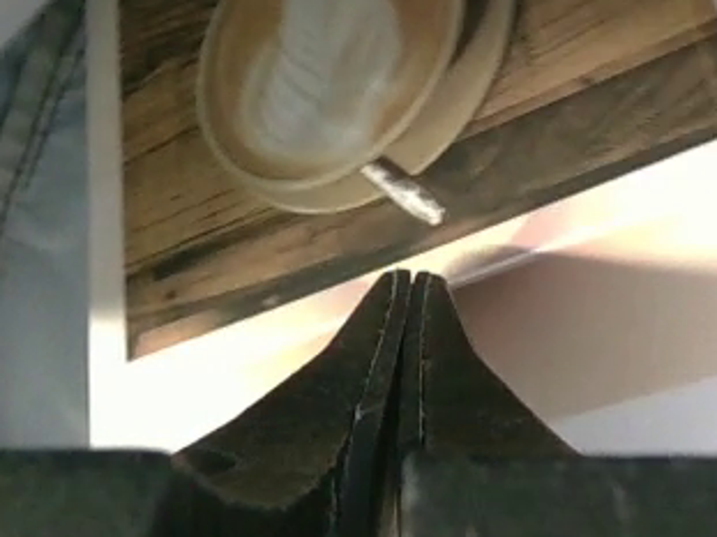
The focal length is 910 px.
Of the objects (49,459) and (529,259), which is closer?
(49,459)

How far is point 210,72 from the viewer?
19.5 cm

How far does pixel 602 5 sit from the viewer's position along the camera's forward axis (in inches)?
5.73

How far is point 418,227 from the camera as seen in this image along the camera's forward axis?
16.0cm

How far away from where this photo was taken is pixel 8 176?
0.25 m

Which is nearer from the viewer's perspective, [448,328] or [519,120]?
[448,328]

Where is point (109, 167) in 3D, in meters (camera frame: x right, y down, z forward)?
(-0.056, -0.023, 0.209)

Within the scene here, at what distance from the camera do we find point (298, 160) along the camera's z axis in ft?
0.58

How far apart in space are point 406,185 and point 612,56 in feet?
0.14

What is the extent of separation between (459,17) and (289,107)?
4.0 cm

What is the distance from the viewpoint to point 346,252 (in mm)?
167

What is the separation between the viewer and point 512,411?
0.293 feet

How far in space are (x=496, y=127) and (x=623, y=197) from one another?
2.7 cm

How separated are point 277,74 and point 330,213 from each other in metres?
0.03

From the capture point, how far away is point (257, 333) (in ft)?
0.58

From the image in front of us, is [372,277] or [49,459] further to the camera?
[372,277]

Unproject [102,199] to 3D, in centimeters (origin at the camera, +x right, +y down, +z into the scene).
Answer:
(-5.7, -1.6, 20.8)

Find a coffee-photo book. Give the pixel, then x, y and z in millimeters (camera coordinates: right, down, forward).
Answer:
(453, 74), at (17, -35, 161)
